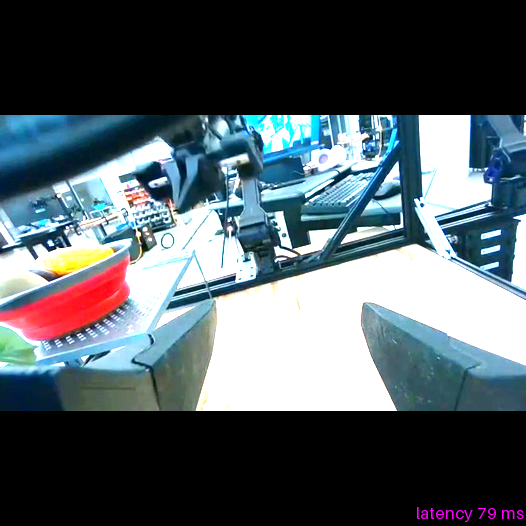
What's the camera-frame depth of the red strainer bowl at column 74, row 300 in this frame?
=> 31.8 cm
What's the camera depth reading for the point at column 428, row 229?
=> 57.2 cm
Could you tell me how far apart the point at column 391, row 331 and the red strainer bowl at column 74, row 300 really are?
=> 35.8 cm
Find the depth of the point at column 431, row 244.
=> 60.3 cm
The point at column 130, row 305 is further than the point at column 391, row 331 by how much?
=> 31.0 cm
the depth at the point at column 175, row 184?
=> 35.6 cm
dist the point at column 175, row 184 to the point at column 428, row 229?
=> 52.1 cm
